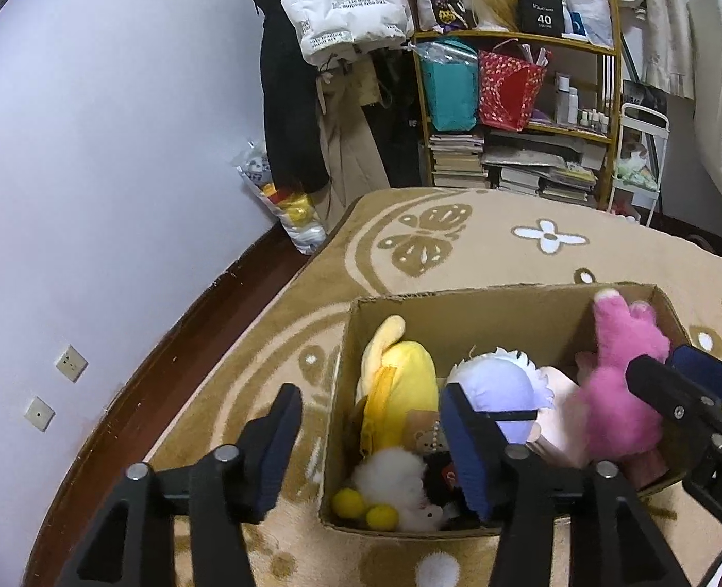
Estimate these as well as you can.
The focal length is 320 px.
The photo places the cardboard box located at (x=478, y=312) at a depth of 207 millimeters.
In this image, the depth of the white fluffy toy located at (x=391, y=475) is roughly 140 millimeters.
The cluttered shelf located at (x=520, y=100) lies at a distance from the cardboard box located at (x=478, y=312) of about 910 millimeters.
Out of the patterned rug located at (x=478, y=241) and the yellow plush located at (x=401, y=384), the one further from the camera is the patterned rug.
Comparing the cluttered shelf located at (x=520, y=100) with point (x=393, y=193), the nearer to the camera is point (x=393, y=193).
